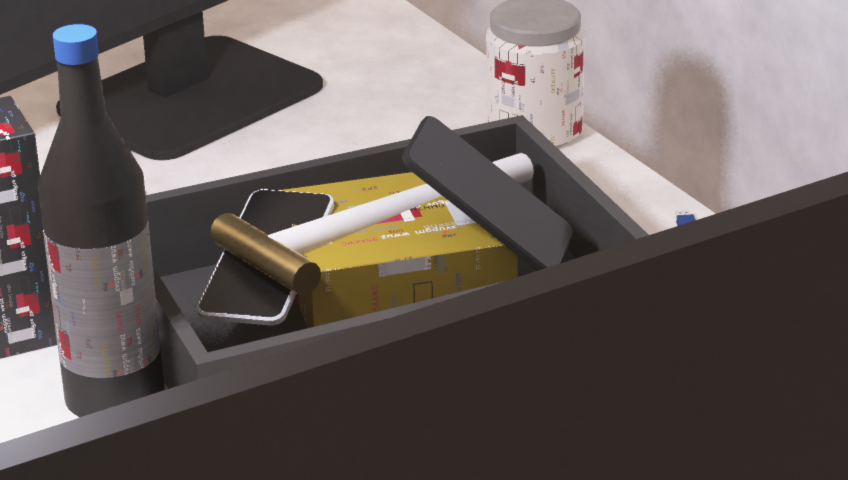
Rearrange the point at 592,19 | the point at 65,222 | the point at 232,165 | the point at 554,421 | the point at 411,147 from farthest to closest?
the point at 592,19 > the point at 232,165 > the point at 411,147 > the point at 65,222 > the point at 554,421

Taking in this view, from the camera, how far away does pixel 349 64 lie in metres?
2.16

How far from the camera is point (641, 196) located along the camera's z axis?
1.91 meters

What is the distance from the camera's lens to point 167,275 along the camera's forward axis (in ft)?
5.92

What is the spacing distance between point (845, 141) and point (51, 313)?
0.77m

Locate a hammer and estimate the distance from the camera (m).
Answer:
(314, 234), 1.696 m

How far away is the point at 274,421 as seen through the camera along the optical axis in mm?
1035

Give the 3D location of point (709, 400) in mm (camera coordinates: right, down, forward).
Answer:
(156, 88, 1185)

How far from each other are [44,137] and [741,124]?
2.241 feet

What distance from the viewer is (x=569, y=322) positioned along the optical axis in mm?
1106

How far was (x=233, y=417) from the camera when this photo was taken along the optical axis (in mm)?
1022

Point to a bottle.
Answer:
(97, 243)

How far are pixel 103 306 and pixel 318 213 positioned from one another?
23.1cm

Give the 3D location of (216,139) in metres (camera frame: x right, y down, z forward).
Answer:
(-0.193, -0.093, 2.019)

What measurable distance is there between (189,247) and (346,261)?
181mm

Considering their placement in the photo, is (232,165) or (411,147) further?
(232,165)

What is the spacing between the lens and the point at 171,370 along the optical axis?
5.373ft

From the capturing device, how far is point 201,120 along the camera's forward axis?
2037 mm

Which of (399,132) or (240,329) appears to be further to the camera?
(399,132)
